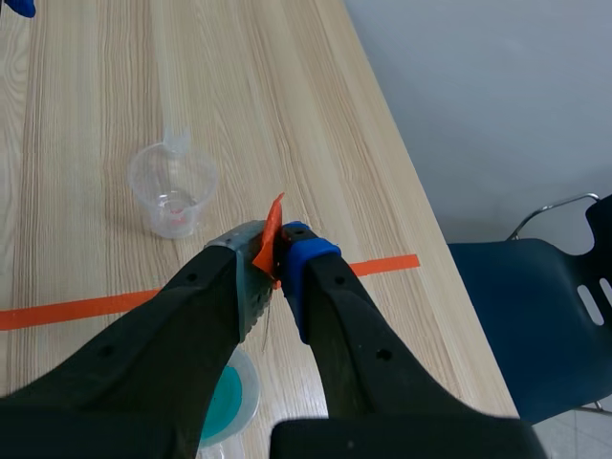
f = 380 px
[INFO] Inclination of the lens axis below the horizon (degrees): 59
